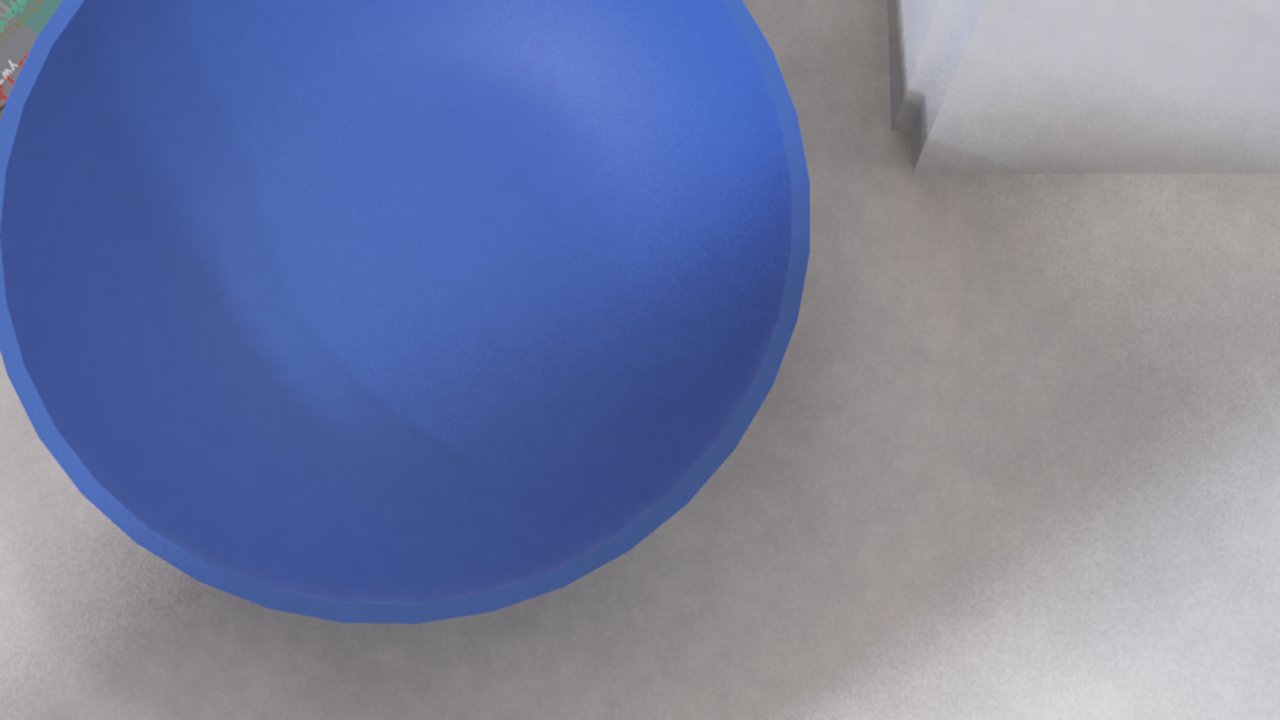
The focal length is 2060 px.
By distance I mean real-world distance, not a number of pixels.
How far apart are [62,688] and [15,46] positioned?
11.3 cm

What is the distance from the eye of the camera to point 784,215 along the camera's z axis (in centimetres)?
33.6

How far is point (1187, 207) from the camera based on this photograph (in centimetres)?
37.4

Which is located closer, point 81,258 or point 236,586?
point 236,586

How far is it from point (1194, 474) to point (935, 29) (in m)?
0.095

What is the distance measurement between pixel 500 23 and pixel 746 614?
0.114 meters

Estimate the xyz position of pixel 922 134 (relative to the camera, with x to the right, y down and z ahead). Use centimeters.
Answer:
(5.0, -4.0, 36.1)

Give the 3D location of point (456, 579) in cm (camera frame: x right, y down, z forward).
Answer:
(-3.0, 3.6, 33.4)

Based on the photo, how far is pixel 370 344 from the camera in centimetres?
36.3

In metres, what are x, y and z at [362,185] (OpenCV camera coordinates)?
(-0.050, -0.031, 0.370)

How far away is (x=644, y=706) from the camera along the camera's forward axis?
35.3 cm

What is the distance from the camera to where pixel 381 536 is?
13.63 inches

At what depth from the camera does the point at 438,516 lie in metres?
0.350

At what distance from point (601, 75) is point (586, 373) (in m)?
0.053

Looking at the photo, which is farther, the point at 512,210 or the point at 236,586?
the point at 512,210

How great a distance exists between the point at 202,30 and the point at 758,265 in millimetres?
106

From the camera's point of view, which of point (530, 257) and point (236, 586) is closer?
point (236, 586)

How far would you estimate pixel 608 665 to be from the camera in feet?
1.163

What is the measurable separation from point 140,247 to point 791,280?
0.378ft

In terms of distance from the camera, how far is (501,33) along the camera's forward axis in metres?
0.370

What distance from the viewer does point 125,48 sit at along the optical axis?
1.157 feet
